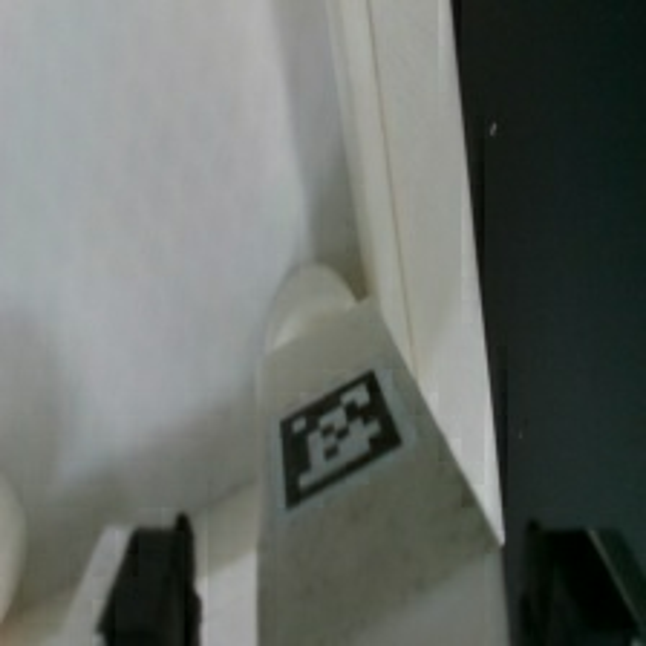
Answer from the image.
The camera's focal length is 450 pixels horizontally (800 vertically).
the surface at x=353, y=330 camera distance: 10.7cm
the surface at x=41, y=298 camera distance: 13.4cm
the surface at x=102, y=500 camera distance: 14.5cm
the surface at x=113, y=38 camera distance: 12.8cm
